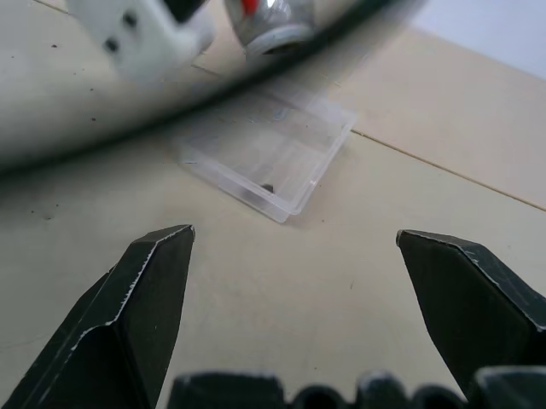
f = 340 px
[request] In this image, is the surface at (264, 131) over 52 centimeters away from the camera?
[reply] no
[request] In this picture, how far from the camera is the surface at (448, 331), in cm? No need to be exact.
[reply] 8 centimeters
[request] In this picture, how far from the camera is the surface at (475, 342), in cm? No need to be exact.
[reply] 7 centimeters
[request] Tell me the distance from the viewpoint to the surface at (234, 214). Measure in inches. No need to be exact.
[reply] 8 inches
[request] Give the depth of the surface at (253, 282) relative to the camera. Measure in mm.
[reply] 179 millimeters
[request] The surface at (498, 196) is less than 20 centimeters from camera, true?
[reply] no
